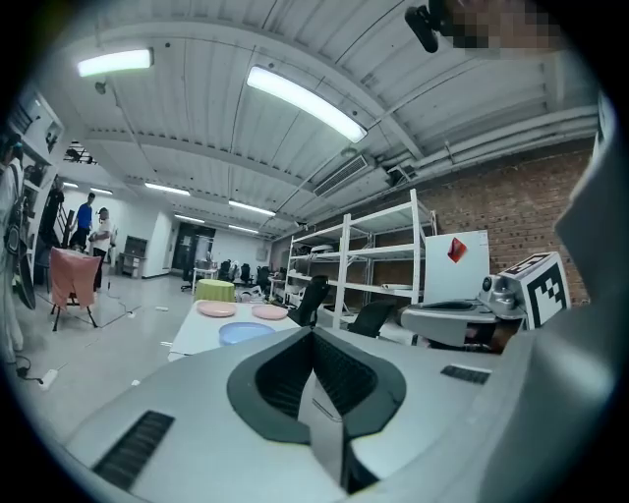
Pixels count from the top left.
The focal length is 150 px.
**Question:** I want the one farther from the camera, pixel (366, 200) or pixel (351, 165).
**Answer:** Pixel (366, 200) lies farther out.

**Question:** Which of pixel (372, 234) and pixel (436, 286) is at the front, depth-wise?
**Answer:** Going with pixel (436, 286).

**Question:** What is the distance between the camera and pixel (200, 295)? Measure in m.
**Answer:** The camera is 1.94 m from pixel (200, 295).

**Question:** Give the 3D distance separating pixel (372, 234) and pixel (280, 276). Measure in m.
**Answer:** Approximately 3.64 m.

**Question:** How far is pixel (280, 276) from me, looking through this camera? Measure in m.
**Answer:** 5.07 m, roughly.

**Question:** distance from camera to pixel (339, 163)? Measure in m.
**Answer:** 2.22 m, roughly.

